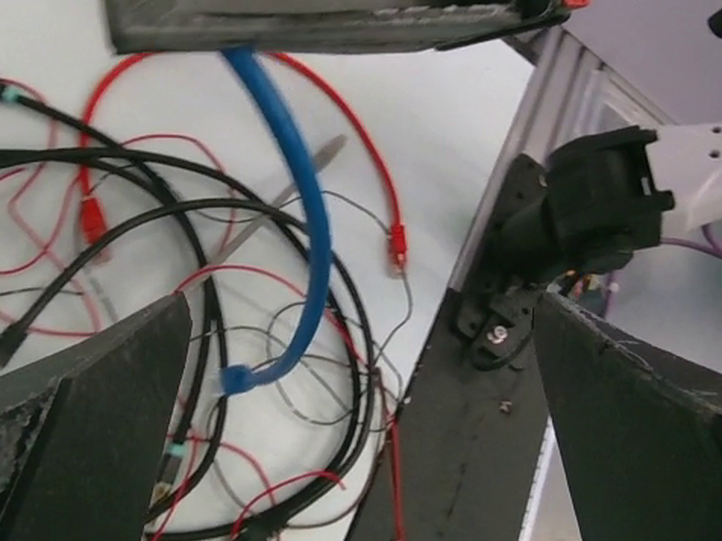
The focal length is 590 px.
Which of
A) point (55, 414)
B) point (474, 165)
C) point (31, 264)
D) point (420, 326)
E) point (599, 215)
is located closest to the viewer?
point (55, 414)

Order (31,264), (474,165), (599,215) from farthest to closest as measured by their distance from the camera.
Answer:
(474,165)
(599,215)
(31,264)

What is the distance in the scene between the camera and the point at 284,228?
413 mm

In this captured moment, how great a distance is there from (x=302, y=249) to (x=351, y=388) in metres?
0.101

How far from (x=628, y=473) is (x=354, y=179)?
385 mm

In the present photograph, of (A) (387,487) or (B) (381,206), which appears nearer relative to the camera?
(A) (387,487)

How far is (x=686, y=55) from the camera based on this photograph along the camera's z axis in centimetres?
62.8

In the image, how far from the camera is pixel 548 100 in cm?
60.5

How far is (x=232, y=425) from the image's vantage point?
0.365 meters

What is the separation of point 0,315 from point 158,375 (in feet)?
0.832

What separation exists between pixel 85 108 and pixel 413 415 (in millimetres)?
303

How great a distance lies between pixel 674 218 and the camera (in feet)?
1.199

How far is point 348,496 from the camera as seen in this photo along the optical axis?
383 millimetres

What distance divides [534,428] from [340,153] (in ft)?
0.853

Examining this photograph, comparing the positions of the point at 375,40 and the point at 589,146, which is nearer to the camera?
the point at 375,40

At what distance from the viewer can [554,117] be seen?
23.60 inches

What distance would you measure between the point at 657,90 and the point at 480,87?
256mm

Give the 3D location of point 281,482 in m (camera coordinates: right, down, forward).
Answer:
(-0.048, 0.128, 0.366)

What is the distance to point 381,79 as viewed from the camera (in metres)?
0.511

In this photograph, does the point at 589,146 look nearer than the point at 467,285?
Yes

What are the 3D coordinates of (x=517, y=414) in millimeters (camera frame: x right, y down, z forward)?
(119, 109, 455)

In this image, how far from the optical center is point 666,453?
0.276ft

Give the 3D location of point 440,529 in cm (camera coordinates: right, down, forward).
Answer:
(5.3, 17.1, 39.9)
